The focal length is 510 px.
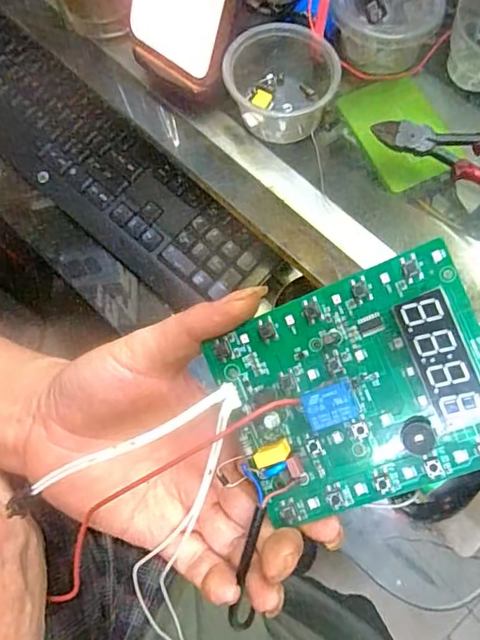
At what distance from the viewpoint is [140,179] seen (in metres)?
0.490

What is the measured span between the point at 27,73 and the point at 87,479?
0.447 m

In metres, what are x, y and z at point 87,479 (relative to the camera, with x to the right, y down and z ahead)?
(-0.074, 0.078, 0.253)

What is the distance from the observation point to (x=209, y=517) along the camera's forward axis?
248mm

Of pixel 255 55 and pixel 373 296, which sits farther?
pixel 255 55

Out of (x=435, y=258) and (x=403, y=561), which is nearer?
(x=435, y=258)

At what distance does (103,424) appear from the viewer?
249 mm

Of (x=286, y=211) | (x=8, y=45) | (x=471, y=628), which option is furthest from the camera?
(x=471, y=628)

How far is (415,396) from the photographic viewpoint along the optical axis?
0.200 m

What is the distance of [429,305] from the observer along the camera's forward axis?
0.602 feet

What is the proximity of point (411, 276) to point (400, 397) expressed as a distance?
0.050 metres

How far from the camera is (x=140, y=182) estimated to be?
48.9cm

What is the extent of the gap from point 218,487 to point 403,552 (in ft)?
2.882

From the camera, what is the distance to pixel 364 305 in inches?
8.09

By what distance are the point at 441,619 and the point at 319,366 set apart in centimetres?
104.1

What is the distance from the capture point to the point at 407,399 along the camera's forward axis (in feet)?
0.658

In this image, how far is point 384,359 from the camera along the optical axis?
203 millimetres

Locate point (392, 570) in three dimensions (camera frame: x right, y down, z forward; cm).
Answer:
(30.6, 50.2, 97.1)

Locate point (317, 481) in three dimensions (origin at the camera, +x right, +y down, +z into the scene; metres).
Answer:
(0.034, 0.070, 0.213)

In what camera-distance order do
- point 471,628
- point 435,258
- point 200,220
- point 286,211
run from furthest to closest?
point 471,628 > point 200,220 > point 286,211 > point 435,258

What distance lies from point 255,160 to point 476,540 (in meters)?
0.344

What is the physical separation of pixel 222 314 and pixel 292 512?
0.299ft

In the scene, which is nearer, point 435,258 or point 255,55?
point 435,258
